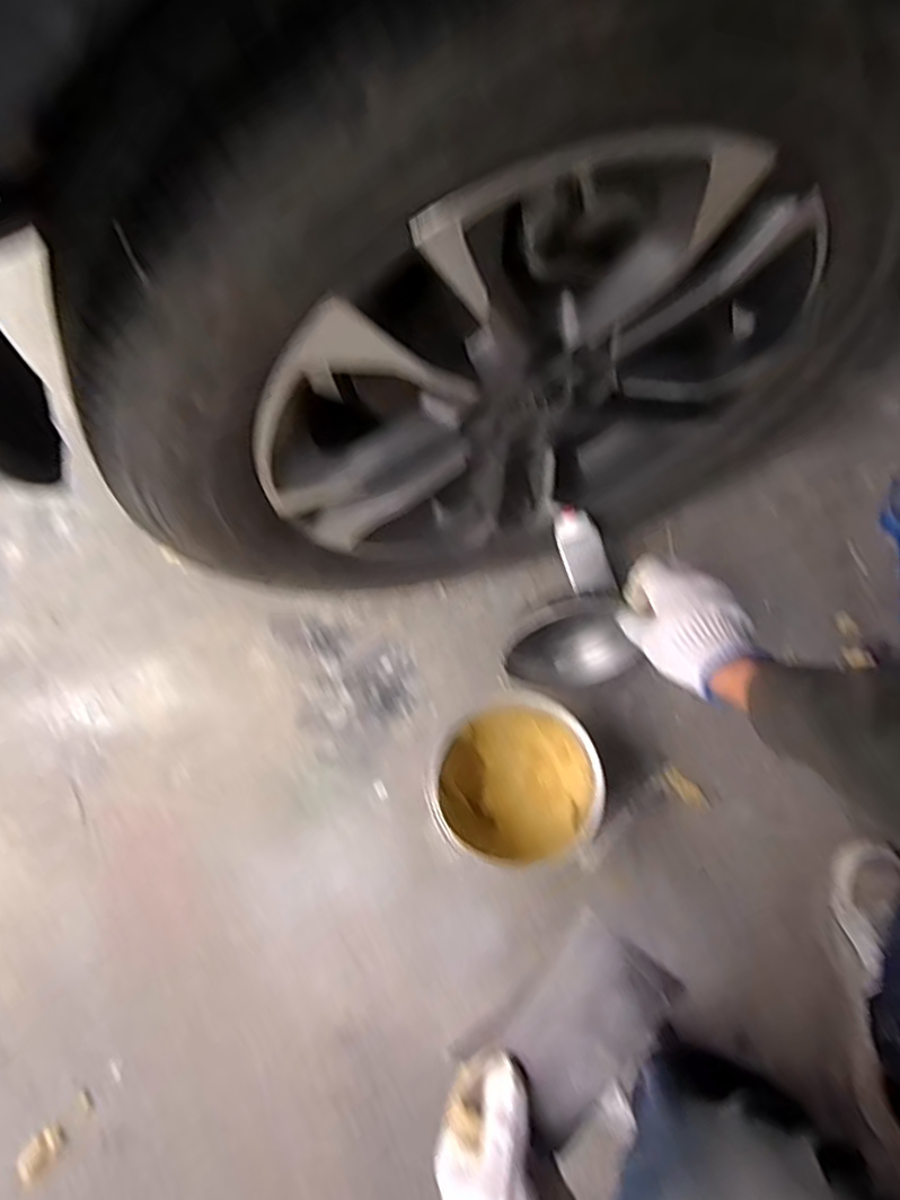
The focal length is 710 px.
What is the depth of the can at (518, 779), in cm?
70.1
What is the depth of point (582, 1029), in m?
0.42
